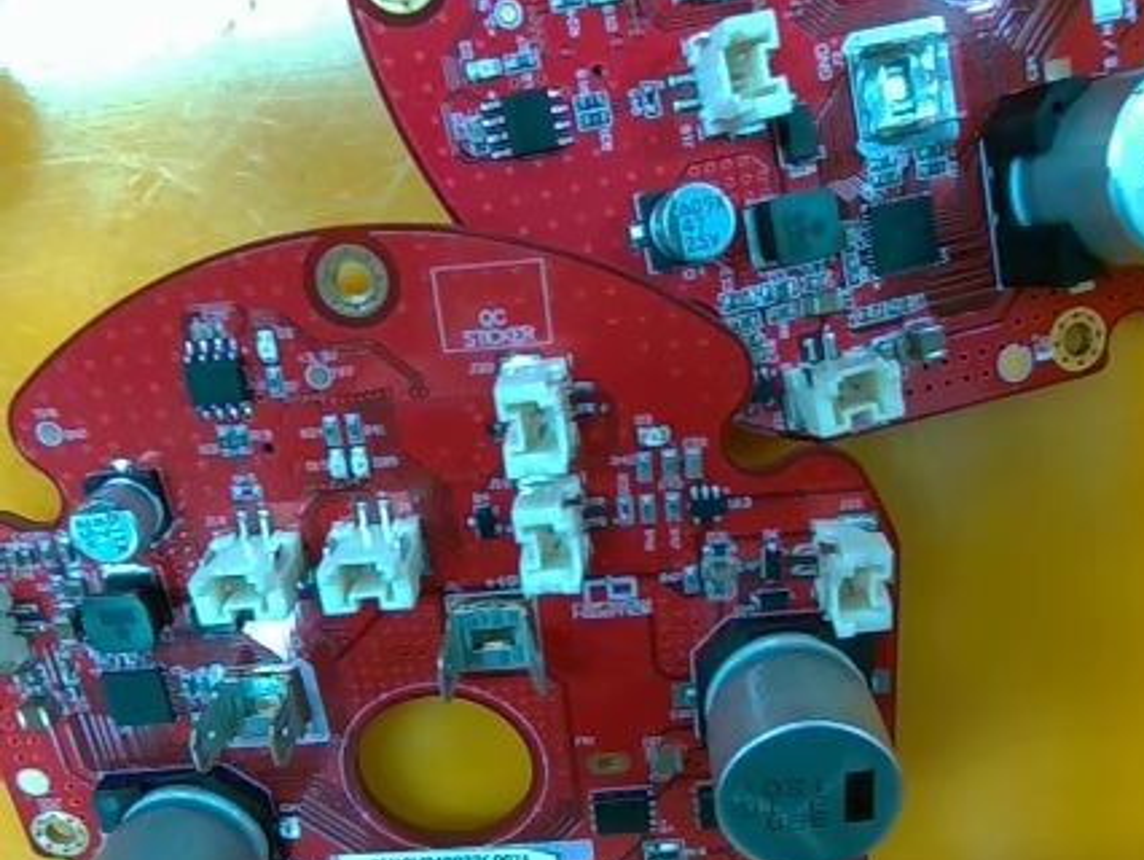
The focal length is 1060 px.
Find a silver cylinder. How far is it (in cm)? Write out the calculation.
Location: (798, 756)
Opposite edges: (712, 763), (891, 742)
Span in the image = sqrt((891 - 712)^2 + (763 - 742)^2) = 180 px
Physical span ≈ 1.6 cm
Depth = focal length * physical span / span in the image = 1060 * 1.6 / 180 = 9.4 cm
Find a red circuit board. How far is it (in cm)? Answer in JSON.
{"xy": [651, 391], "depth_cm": 9.5}
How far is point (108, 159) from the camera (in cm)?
9.8
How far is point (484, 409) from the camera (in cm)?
9.5
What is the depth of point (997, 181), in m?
0.10
